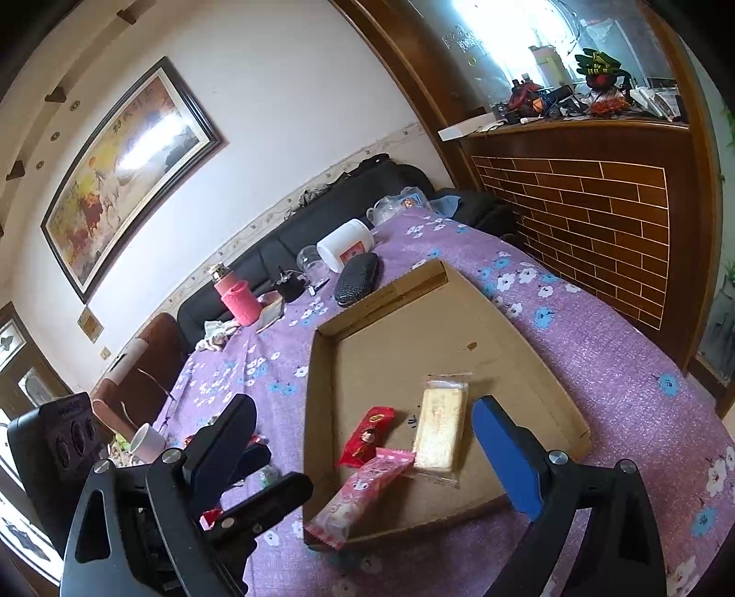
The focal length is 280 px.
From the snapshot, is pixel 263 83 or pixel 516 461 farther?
pixel 263 83

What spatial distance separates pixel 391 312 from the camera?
0.402 m

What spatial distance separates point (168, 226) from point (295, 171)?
0.982m

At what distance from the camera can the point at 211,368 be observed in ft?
2.172

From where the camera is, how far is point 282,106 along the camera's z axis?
138.3 centimetres

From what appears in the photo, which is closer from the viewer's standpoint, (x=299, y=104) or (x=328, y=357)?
(x=328, y=357)

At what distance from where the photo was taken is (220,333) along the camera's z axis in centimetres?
74.1

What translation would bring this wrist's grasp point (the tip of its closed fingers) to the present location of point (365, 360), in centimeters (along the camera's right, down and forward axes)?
(0.2, 1.8, 22.1)

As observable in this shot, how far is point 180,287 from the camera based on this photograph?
1777 mm

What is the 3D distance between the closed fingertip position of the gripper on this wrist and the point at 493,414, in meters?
0.060

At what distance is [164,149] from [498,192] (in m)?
2.082

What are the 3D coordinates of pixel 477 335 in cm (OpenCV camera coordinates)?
(12.0, 1.9, 27.9)

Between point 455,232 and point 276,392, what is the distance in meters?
0.399

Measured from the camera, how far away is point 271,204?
1.664 meters

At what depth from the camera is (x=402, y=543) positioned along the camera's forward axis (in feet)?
0.508

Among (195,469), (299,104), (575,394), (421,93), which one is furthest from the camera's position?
(299,104)

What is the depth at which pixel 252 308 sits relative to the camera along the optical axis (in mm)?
724

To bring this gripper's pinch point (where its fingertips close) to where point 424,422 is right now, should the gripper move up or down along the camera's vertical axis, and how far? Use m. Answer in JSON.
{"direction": "down", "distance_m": 0.048}

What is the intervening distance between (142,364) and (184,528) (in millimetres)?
1866

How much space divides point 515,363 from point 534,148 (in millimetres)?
843

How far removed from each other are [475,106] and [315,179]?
107.1cm

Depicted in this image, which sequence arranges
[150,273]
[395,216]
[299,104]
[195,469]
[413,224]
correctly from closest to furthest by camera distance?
1. [195,469]
2. [413,224]
3. [395,216]
4. [299,104]
5. [150,273]

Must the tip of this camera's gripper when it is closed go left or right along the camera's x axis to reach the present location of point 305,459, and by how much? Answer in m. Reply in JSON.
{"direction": "left", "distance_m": 0.053}

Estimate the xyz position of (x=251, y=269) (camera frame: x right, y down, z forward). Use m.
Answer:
(-0.679, -0.288, 1.612)

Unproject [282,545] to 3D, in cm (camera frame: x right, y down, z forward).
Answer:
(-7.5, 21.3, 19.1)

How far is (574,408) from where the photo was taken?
134 millimetres
